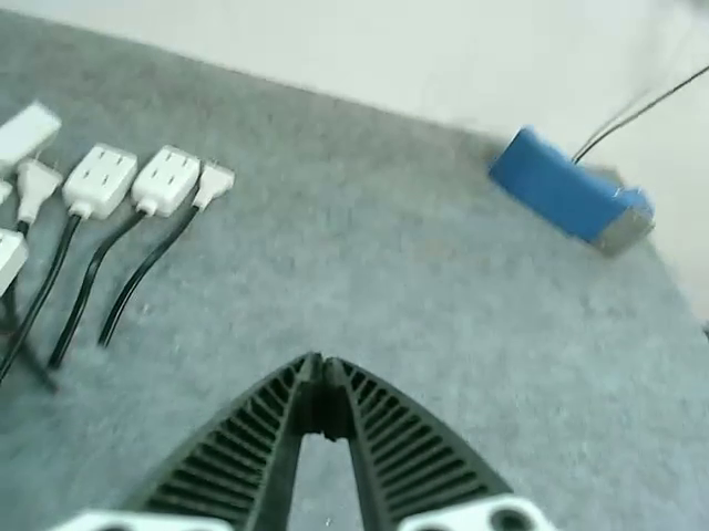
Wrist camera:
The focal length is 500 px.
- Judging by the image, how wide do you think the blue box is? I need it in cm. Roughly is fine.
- 6 centimeters.
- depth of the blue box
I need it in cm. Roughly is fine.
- 48 centimeters.
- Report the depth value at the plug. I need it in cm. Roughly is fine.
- 37 centimeters.
